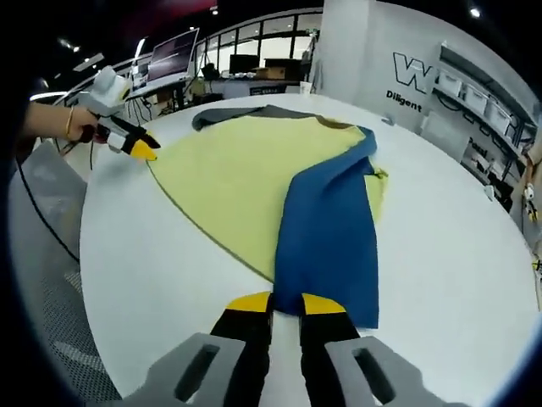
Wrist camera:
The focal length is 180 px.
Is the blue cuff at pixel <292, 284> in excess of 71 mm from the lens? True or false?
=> true
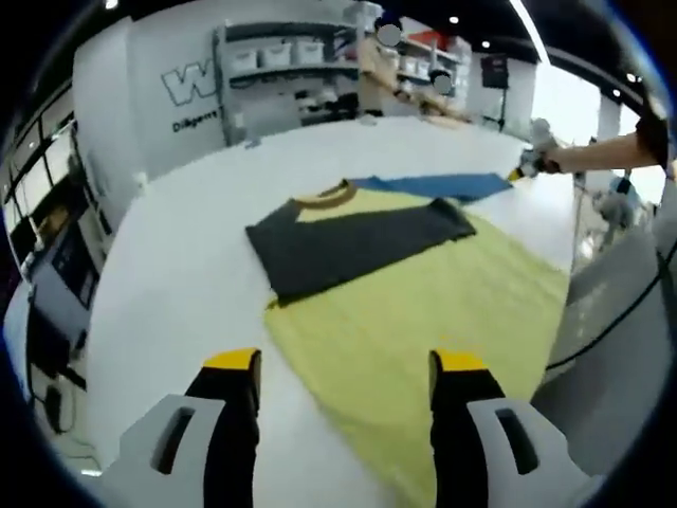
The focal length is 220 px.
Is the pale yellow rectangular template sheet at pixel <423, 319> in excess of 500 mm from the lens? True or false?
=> false
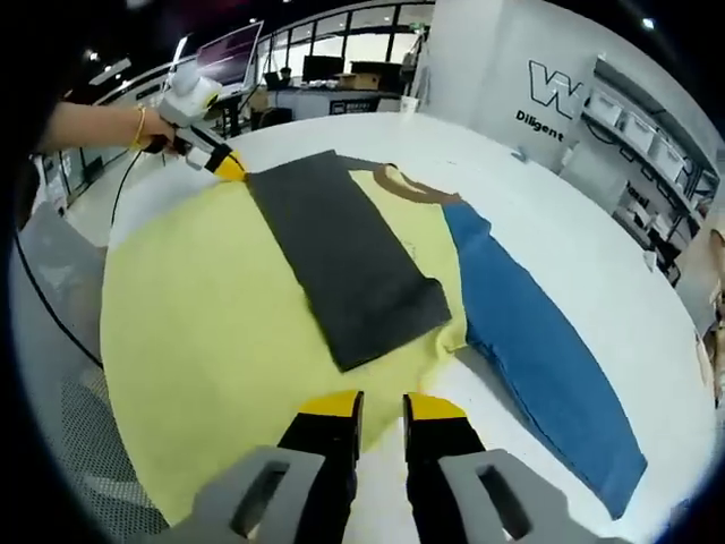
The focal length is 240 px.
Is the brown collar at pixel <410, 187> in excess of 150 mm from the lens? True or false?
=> true
